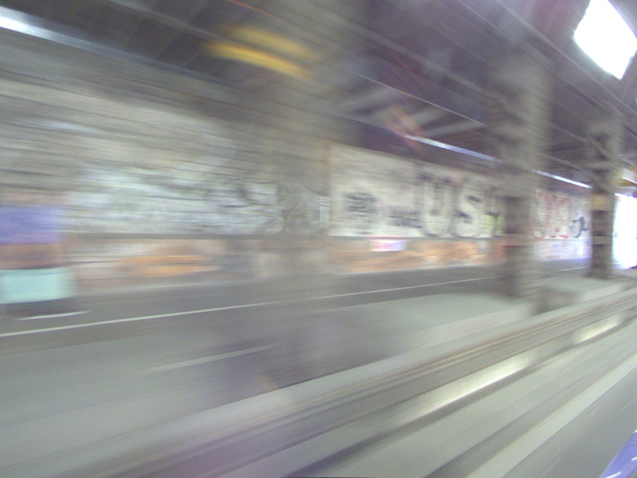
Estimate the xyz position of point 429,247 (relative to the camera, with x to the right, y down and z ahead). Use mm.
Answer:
(3871, 270, 13569)

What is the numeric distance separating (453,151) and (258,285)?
31.0 ft

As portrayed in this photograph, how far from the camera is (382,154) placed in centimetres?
1206

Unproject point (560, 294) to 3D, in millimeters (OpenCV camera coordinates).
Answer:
(3261, 714, 5227)

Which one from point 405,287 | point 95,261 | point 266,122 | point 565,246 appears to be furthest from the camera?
point 565,246

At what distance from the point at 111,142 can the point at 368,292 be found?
5.63m

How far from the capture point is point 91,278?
7.27 m

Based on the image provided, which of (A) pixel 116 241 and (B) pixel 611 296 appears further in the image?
(A) pixel 116 241

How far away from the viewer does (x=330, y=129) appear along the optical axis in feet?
8.79

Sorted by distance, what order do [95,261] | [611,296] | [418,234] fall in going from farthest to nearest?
[418,234]
[95,261]
[611,296]

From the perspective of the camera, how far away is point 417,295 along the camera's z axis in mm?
7866

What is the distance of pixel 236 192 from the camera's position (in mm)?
9095

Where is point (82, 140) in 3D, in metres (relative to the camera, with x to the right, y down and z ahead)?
(-4.22, -1.70, 7.20)

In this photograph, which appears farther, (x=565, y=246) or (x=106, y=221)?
(x=565, y=246)

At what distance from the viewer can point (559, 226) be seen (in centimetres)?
2105

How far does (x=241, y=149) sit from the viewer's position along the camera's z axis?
361 inches

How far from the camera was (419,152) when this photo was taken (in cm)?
1331

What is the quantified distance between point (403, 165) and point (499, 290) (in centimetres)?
838

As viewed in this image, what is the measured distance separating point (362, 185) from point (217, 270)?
5.04 meters

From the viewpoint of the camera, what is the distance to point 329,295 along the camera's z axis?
7563 mm

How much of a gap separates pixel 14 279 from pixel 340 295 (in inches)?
194

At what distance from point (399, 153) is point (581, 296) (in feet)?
27.3
